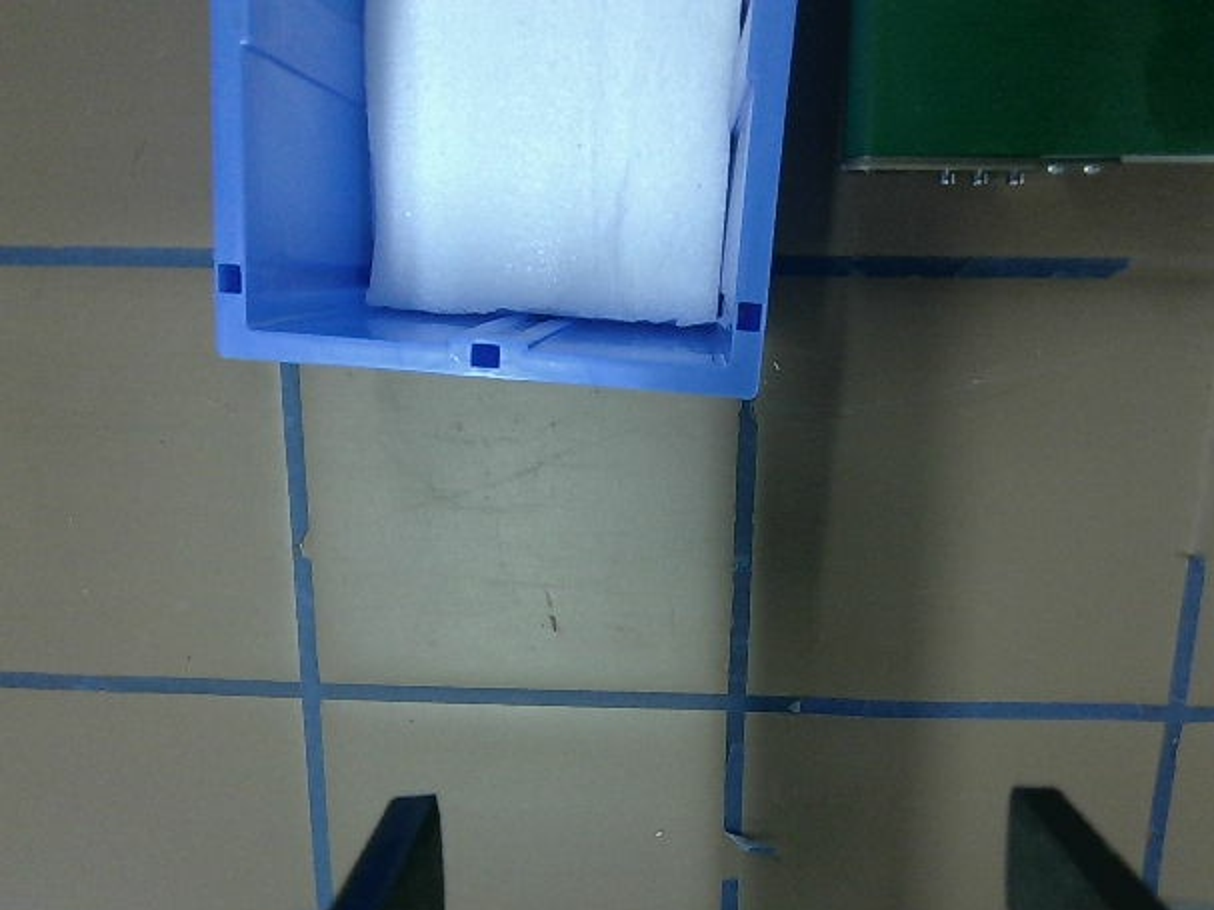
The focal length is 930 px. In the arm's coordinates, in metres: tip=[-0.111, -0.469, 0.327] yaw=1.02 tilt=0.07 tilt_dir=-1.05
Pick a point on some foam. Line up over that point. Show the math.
Foam: at (549, 135)
Going straight down, the gripper lands at: (693, 481)
Error right in the picture ≈ -0.064 m
Error up in the picture ≈ 0.169 m
Picture right, in the arm's axes = (cos(yaw), sin(yaw)) = (cos(1.02), sin(1.02)) = (0.523, 0.852)
Picture up, in the arm's axes = (-sin(yaw), cos(yaw)) = (-0.852, 0.523)
Move = error right * picture right + error up * picture up = -0.064 * (0.523, 0.852) + 0.169 * (-0.852, 0.523) = (-0.177, 0.034) m
New position = tip + move = (-0.111, -0.469) + (-0.177, 0.034) = (-0.288, -0.435) m
Distance to move = sqrt((-0.177)^2 + 0.034^2) = 0.180 m
Already lined up (within 0.02 m)? 0.180 >= 0.02, so no
